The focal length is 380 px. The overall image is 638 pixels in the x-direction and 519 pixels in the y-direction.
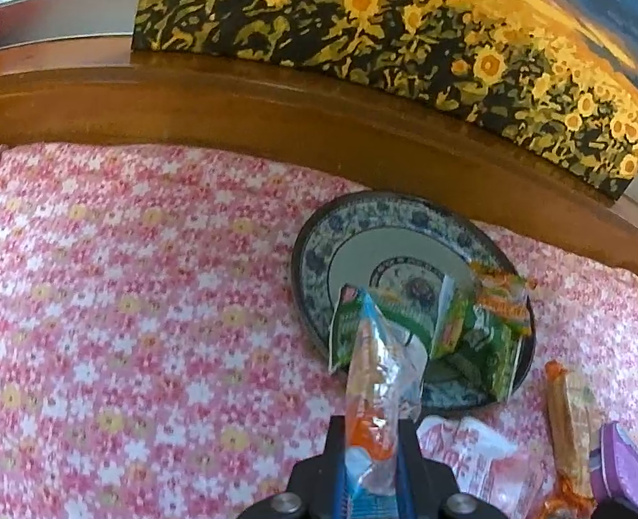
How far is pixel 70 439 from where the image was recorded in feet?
0.44

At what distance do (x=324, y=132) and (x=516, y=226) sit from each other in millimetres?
187

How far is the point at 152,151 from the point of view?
0.25 meters

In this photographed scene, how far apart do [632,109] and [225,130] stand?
365mm

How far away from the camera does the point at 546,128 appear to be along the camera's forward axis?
0.944 feet

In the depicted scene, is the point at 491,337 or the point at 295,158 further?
the point at 295,158

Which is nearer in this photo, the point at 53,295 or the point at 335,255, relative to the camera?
the point at 53,295

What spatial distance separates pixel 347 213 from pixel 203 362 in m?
0.15

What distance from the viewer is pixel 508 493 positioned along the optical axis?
13.5 centimetres

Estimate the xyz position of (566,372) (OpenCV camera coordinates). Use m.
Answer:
(0.172, 0.073, 0.216)

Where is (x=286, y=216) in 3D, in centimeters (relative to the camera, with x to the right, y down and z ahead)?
(-2.2, -3.0, 25.9)

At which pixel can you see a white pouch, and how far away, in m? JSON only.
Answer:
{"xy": [481, 458], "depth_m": 0.148}

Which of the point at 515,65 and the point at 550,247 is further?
the point at 550,247

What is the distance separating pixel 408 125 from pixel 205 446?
9.55 inches

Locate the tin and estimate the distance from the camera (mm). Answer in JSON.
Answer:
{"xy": [622, 465], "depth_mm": 101}

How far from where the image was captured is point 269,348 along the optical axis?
0.20 meters

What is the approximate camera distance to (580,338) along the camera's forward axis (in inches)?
10.77

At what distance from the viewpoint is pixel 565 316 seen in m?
0.28

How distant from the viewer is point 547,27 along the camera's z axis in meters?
0.23

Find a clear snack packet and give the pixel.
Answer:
(380, 397)
